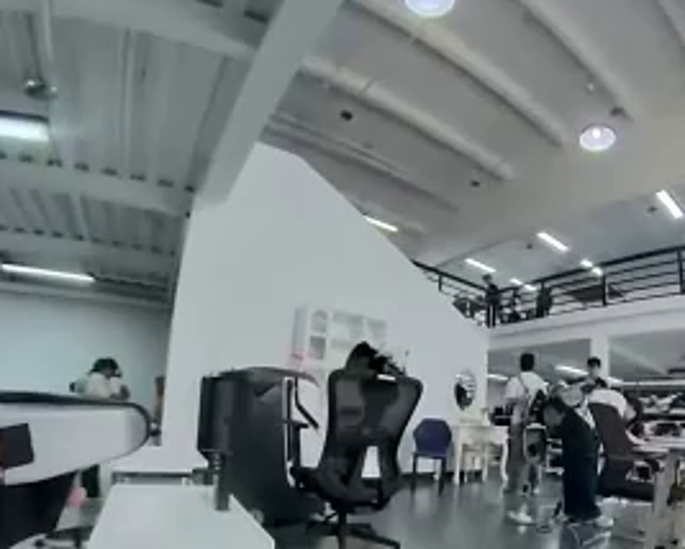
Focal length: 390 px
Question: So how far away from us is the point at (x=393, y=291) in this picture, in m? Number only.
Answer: 4.59

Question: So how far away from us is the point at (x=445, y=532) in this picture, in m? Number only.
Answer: 2.25

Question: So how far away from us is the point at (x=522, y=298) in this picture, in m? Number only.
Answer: 7.82

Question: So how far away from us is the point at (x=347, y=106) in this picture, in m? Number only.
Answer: 6.79

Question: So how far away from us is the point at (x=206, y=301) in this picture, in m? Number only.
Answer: 2.94

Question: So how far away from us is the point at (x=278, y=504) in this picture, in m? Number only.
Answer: 2.27

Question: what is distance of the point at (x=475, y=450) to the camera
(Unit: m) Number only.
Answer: 4.58

